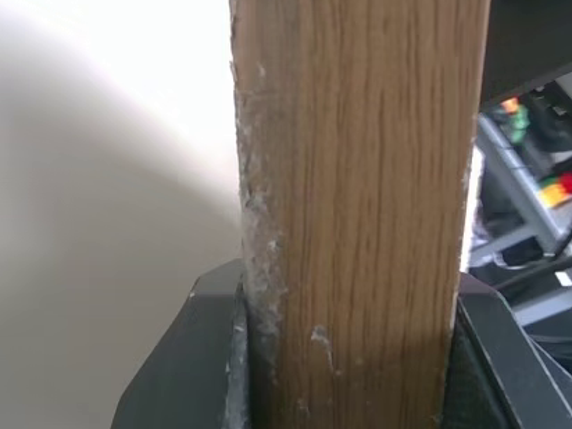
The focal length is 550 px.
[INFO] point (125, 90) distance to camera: 163 millimeters
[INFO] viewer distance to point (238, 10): 61 millimeters
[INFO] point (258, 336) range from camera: 69 millimeters
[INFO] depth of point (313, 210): 63 millimeters
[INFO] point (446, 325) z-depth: 67 millimeters
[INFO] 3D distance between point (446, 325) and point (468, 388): 8 millimeters
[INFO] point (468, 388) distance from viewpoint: 64 millimeters
